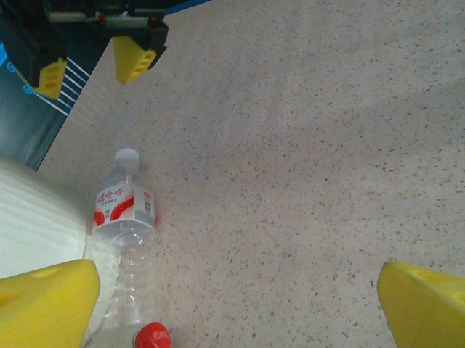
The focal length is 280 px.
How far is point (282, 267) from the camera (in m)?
0.264
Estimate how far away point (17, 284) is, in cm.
7.3
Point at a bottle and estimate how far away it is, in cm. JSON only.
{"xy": [123, 228], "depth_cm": 30.2}
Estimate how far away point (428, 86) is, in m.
0.280
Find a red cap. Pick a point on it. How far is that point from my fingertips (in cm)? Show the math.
Where the fingertips would meet: at (236, 277), depth: about 9.3 cm
Red cap: at (154, 335), depth: about 24.8 cm
Ahead = object depth - fingertip depth = 24.8 - 9.3 = 15.5 cm
Right of the fingertips: about -7.0 cm
Down from the fingertips: about 10.9 cm
Straight-line distance = sqrt(ahead^2 + right^2 + down^2) = sqrt(15.5^2 + (-7.0)^2 + 10.9^2) = 20.2 cm
